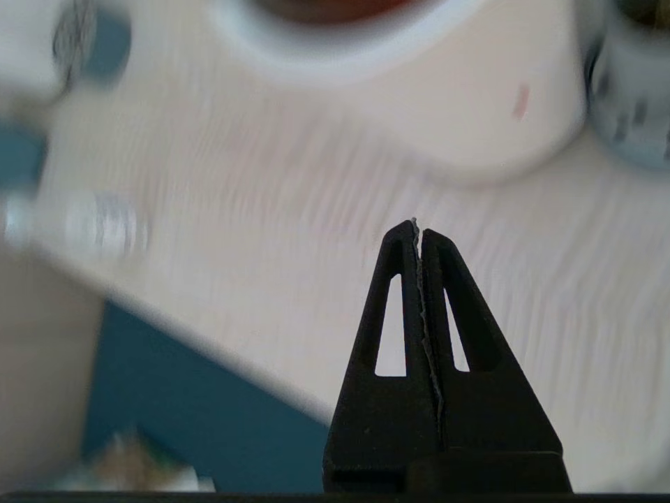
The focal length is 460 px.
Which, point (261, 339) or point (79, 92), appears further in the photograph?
point (79, 92)

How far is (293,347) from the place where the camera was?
1.631ft

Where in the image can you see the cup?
(666, 50)

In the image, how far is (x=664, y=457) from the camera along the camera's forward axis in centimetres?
30.8

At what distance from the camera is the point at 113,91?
2.389 feet

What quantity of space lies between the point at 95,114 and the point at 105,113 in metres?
0.03

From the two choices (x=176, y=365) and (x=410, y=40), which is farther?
(x=176, y=365)

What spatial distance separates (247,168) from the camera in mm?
560

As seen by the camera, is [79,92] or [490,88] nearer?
[490,88]

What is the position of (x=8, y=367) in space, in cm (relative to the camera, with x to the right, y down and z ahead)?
(-73.6, 26.3, 108.0)

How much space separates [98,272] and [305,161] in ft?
1.29

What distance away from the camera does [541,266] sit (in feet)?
1.20

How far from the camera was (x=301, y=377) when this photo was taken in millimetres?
488

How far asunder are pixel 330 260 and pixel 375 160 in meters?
0.12

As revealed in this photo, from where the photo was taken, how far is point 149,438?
1.07 metres

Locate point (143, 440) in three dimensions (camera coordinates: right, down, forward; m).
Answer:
(-0.442, 0.438, 1.079)

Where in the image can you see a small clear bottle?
(99, 223)

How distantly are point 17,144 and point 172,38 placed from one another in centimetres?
35.0

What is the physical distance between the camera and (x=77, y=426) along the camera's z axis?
4.097ft
